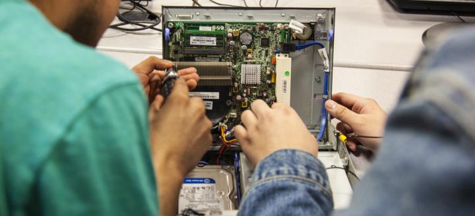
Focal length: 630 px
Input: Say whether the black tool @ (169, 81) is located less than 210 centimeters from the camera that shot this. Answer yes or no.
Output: Yes.
